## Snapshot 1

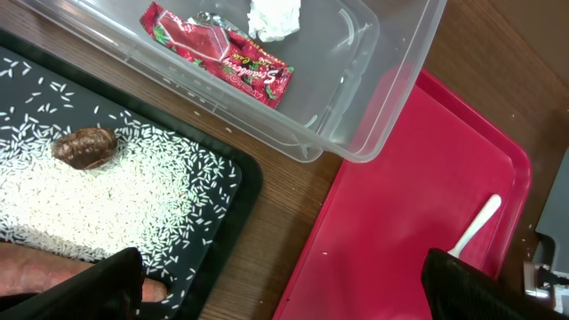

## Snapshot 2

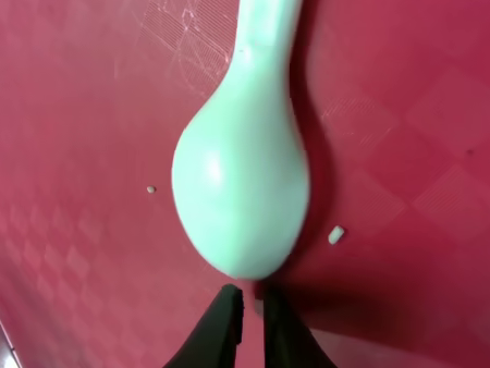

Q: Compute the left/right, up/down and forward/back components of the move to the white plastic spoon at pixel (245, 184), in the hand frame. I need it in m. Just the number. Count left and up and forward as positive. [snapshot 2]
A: (0.001, 0.039, -0.008)
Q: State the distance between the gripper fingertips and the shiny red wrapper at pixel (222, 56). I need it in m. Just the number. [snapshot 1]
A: 0.221
